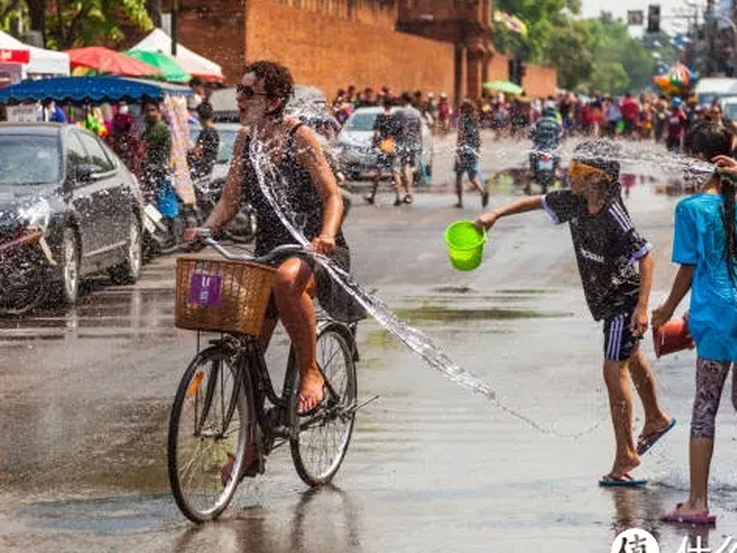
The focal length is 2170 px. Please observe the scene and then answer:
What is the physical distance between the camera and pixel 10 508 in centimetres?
917

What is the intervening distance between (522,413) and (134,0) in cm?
2542

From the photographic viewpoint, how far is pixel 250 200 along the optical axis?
31.1 ft

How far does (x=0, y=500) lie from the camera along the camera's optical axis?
9366 millimetres

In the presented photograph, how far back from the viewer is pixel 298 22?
194ft

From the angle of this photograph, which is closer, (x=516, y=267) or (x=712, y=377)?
(x=712, y=377)

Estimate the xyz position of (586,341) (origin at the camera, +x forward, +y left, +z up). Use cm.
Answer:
(1569, -158, -47)

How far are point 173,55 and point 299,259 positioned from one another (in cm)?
3024

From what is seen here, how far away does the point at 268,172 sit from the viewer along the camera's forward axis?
9413mm

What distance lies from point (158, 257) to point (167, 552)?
55.0 ft

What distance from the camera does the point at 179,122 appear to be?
2835 cm

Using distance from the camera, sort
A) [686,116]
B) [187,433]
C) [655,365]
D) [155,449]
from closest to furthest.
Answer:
[187,433]
[155,449]
[655,365]
[686,116]

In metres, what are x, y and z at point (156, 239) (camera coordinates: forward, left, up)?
(22.96, 2.24, 0.39)

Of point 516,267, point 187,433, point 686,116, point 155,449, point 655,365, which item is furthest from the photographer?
point 686,116

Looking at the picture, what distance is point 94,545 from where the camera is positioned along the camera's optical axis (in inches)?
329

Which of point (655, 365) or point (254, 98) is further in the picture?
point (655, 365)

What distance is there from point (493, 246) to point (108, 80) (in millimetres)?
5416

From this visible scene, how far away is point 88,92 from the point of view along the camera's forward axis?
2708 centimetres

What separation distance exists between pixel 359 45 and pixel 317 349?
6003 cm

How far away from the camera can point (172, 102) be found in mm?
28352

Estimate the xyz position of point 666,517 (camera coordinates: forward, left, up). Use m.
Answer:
(8.91, -1.22, -0.99)

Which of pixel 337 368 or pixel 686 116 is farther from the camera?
pixel 686 116

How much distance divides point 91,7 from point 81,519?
28615mm
